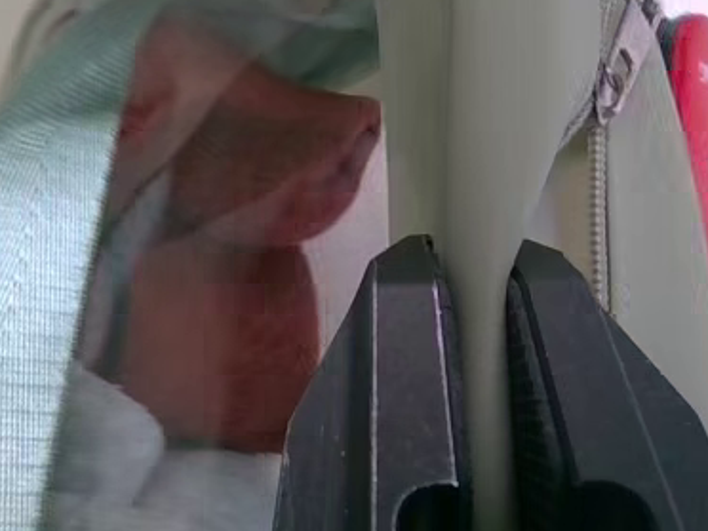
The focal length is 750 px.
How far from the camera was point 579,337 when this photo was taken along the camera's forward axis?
0.068 metres

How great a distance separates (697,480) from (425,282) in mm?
29

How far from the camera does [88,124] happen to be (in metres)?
0.134

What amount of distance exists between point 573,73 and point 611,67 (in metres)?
0.024

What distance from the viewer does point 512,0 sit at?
0.093 metres

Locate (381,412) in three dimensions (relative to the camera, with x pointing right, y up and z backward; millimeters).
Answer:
(2, -12, -62)

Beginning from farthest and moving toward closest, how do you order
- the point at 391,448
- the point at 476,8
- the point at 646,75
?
1. the point at 646,75
2. the point at 476,8
3. the point at 391,448

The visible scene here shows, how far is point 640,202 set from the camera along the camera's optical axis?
0.118 meters

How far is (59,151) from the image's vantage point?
132 millimetres

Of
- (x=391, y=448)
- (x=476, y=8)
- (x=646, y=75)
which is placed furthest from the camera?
(x=646, y=75)

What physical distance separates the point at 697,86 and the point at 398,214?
15.59 inches

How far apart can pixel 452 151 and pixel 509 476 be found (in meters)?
0.035

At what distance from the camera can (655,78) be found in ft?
0.430

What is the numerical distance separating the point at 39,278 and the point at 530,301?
0.280 ft

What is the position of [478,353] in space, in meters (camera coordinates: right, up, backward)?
(0.012, -0.008, -0.073)

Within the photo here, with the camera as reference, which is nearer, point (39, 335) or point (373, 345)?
point (373, 345)

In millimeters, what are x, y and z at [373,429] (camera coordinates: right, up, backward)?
(2, -13, -61)

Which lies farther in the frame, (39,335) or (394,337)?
(39,335)

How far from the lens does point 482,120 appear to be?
0.275 ft

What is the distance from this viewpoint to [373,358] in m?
0.066

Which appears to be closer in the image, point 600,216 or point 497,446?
point 497,446

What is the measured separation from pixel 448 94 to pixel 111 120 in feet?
0.243

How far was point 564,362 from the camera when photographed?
66 mm
